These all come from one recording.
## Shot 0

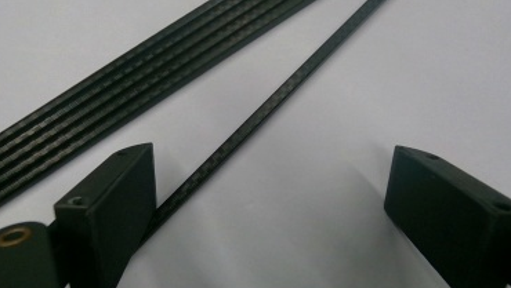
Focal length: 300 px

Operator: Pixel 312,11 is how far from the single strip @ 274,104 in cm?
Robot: approx. 5.4 cm
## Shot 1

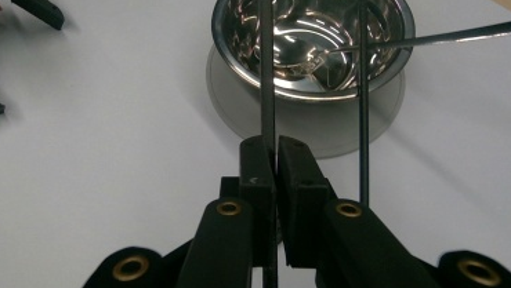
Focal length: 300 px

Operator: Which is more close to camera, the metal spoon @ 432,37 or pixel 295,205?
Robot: pixel 295,205
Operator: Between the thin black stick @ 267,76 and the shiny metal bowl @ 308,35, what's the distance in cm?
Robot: approx. 16.4 cm
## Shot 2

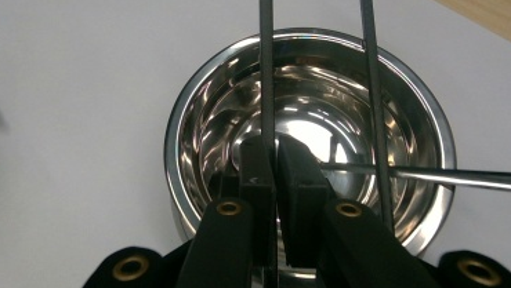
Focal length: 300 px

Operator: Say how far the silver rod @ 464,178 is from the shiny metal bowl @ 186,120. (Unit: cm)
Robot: approx. 12.9 cm
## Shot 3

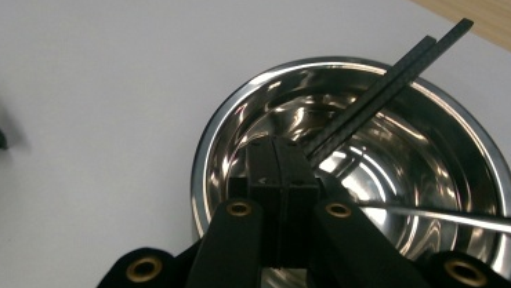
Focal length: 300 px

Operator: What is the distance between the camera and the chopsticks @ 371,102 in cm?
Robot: approx. 15.6 cm
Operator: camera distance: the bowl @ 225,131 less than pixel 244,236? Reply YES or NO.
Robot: NO
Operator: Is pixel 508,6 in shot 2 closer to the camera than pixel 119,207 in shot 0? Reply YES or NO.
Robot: NO
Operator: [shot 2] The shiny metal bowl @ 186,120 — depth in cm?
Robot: approx. 15.4 cm
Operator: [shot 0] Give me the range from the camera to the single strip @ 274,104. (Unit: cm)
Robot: approx. 12.0 cm
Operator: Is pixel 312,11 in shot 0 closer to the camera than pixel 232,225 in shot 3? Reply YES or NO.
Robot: NO
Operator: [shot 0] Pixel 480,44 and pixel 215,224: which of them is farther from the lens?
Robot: pixel 480,44
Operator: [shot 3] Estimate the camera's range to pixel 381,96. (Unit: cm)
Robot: approx. 15.4 cm
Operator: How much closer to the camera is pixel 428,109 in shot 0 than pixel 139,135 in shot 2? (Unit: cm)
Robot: 8.3 cm
